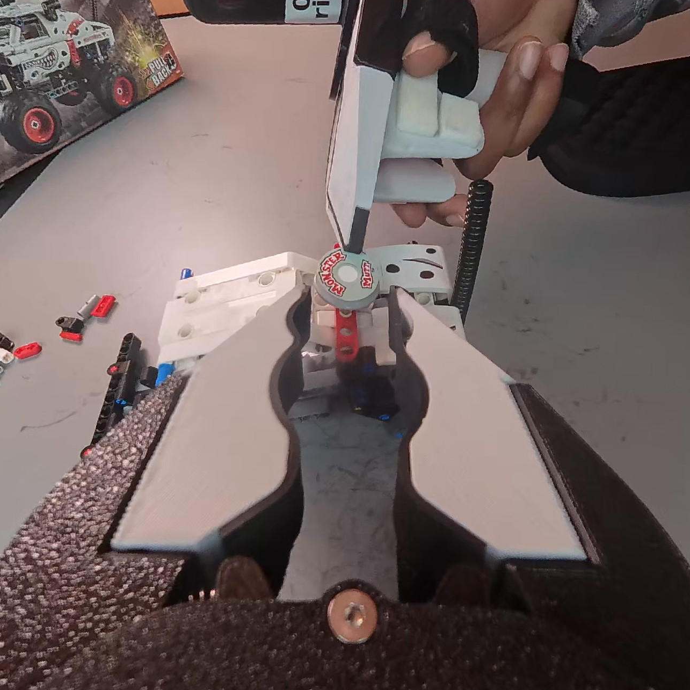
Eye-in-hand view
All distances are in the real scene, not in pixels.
The straight-line distance between the spot at column 141, row 566 and the spot at column 219, row 416 is 3.0cm.
The straight-line distance between the spot at column 449, row 60 and the spot at column 117, row 349 is 24.1cm.
The straight-line distance between the spot at column 162, row 456 and the spot at column 411, row 216 is 16.0cm.
